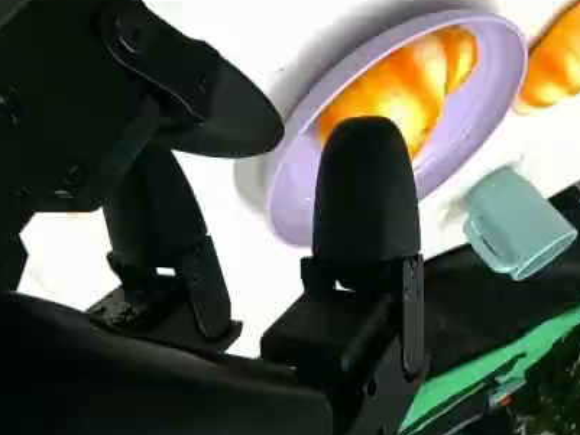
Who's closer to the camera, the spot at x=185, y=31 or the spot at x=577, y=418?
Answer: The spot at x=185, y=31, it seems.
Judging from the image, how far is the spot at x=185, y=31 from the spot at x=560, y=299? A rough figure will do.
Answer: About 100 cm apart.
How far is the spot at x=534, y=6 from where the picture was taken? A rough figure will do.
Answer: The spot at x=534, y=6 sits about 36 cm away.
Figure out whether the spot at x=524, y=221 or the spot at x=269, y=70 is nearer the camera.
Answer: The closer one is the spot at x=269, y=70.
Which lies at a shorter distance from the camera: the spot at x=560, y=299 or the spot at x=462, y=123?
Answer: The spot at x=462, y=123 sits closer.
How far is the spot at x=534, y=6 from the spot at x=524, y=221? A rough figure will do.
Answer: I get 23 cm.
Straight-line distance, the spot at x=269, y=70 to the spot at x=462, y=123? A rough figure will do.
Answer: Looks like 18 cm.
